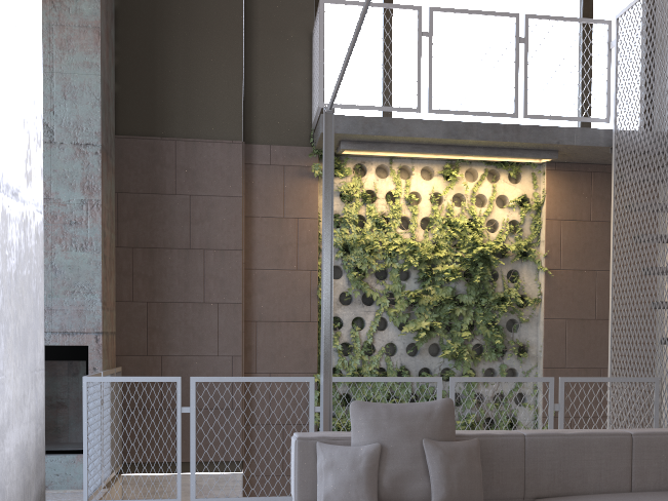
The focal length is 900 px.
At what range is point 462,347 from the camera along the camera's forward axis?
898cm

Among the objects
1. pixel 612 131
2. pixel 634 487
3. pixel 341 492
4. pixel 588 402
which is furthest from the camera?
pixel 588 402

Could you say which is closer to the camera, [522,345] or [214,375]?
[214,375]

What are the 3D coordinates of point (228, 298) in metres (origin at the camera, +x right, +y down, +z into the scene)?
(-1.00, 0.46, 8.65)

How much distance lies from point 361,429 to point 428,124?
428 cm

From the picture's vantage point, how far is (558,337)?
901cm

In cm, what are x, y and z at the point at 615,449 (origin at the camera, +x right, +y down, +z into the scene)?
(155, 108, 477)

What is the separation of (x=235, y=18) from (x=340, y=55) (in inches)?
41.9

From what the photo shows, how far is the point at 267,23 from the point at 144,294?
285 cm

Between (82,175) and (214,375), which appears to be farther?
(214,375)

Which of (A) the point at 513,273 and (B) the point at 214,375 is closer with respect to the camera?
(B) the point at 214,375

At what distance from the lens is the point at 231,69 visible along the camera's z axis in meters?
8.87

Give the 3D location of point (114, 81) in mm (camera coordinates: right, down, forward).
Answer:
(-1997, -1518, 8733)

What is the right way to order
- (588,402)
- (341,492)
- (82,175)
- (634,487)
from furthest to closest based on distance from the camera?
1. (588,402)
2. (82,175)
3. (634,487)
4. (341,492)

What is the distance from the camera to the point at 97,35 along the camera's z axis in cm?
796

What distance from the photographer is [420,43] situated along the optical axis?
27.2 feet

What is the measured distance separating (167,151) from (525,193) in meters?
3.57

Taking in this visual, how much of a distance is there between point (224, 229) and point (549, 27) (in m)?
3.95

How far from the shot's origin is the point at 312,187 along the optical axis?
352 inches

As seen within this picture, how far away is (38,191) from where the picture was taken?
217 centimetres

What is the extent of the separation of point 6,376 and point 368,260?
7090 millimetres

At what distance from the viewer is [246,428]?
8.67m

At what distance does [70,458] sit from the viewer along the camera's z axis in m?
7.61
